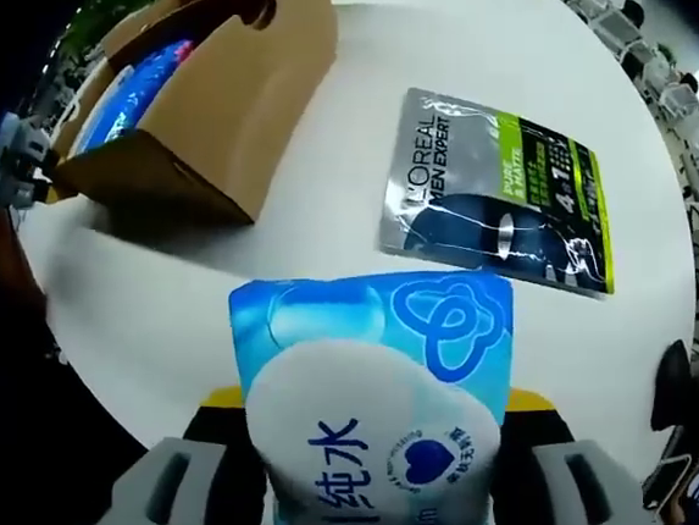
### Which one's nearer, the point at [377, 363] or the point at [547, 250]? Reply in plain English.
The point at [377, 363] is closer.

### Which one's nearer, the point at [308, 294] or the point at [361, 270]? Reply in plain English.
The point at [308, 294] is closer.

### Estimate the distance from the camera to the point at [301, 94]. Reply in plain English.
About 14 centimeters from the camera.

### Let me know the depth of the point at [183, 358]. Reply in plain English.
Estimated at 13 centimeters.

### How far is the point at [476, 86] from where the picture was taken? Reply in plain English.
Around 15 centimeters.

